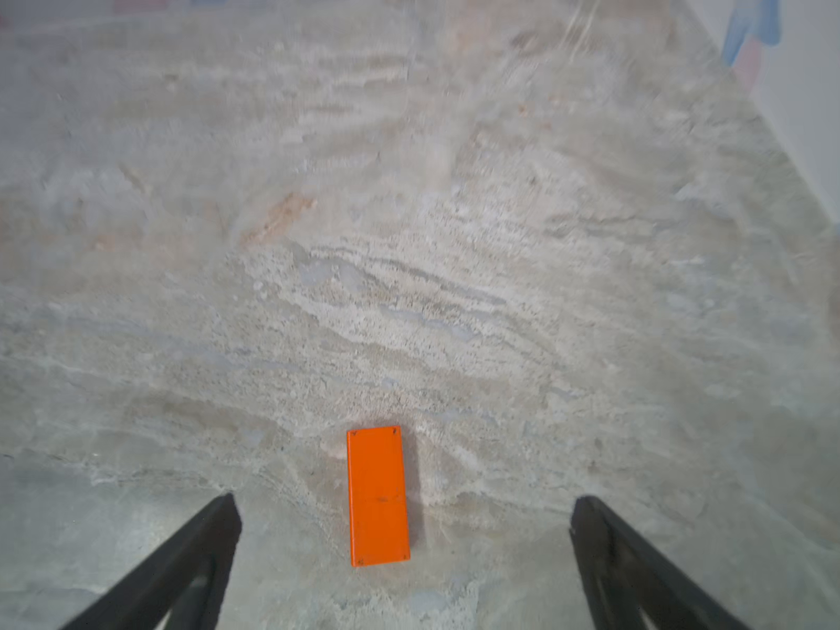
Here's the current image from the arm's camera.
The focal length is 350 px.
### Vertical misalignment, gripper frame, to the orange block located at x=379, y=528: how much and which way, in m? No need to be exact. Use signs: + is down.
+0.08

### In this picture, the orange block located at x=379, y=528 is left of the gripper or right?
left

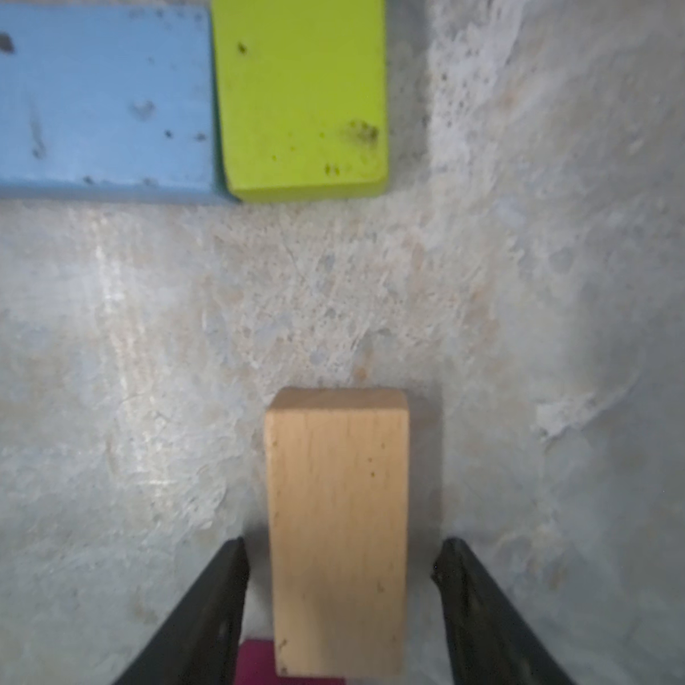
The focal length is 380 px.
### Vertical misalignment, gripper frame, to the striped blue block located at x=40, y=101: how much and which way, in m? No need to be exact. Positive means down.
-0.09

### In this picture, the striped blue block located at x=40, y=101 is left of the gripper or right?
left

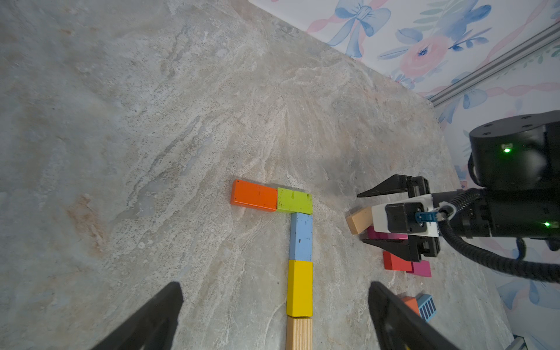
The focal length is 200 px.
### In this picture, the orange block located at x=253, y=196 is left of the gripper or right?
left

